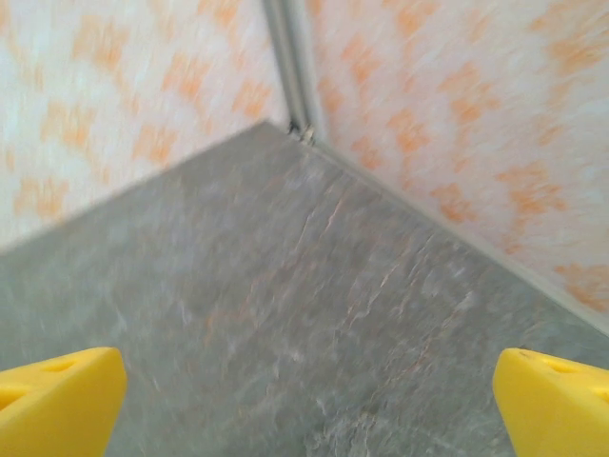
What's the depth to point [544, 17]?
22.6 centimeters.
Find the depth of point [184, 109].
47.2 centimeters.
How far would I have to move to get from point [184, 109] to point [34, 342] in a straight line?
30.3 centimeters.
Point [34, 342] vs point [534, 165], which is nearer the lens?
Point [534, 165].
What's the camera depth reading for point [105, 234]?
41.9 centimeters.
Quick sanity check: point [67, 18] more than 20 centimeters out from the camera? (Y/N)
Y.
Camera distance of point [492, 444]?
21.3 centimeters.
